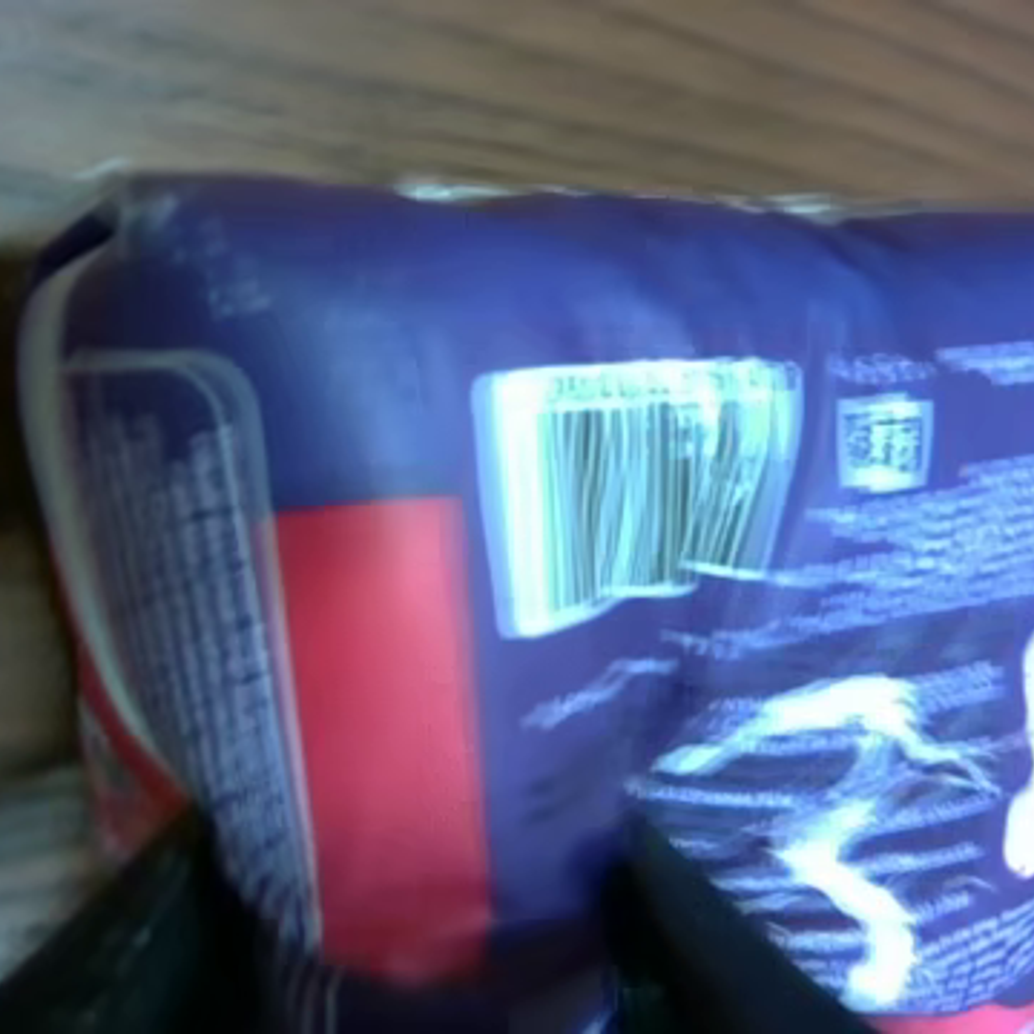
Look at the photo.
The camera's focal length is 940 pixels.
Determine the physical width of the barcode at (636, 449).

about 19 mm

